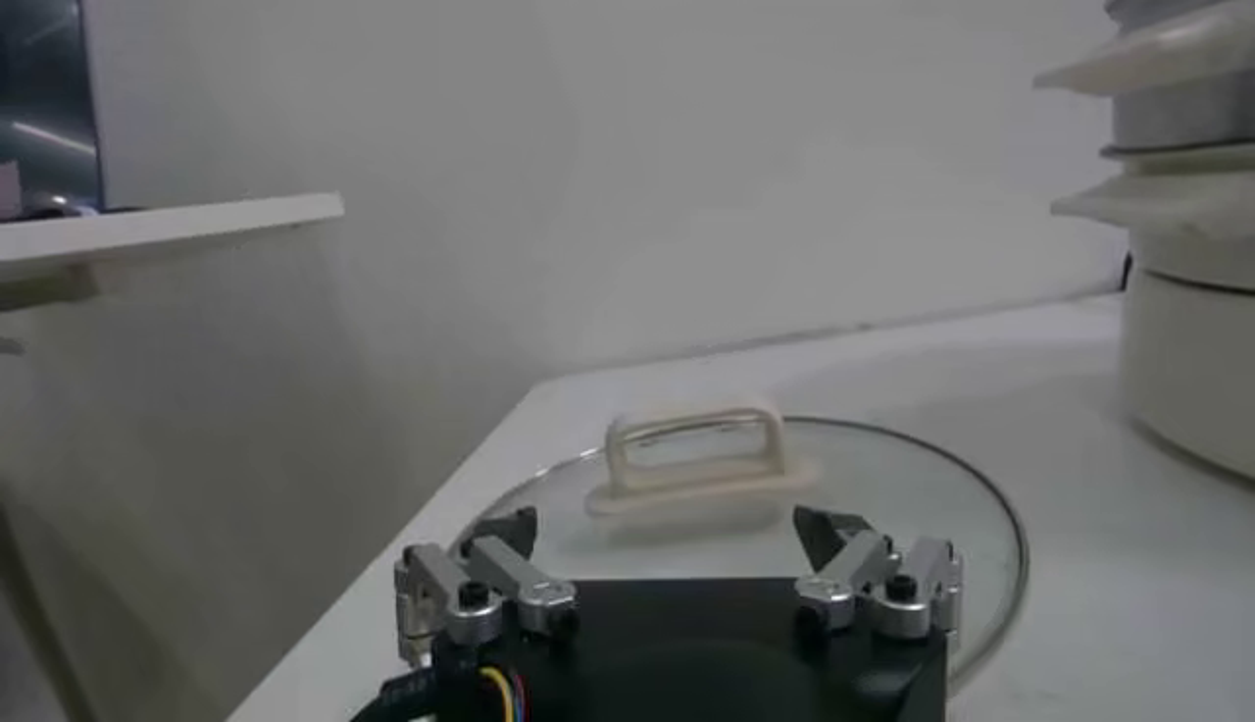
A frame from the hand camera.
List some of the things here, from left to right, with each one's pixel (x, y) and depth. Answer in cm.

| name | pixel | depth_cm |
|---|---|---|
| black monitor | [48, 118] | 53.2 |
| white shelf | [81, 240] | 31.8 |
| glass pot lid | [908, 489] | 33.5 |

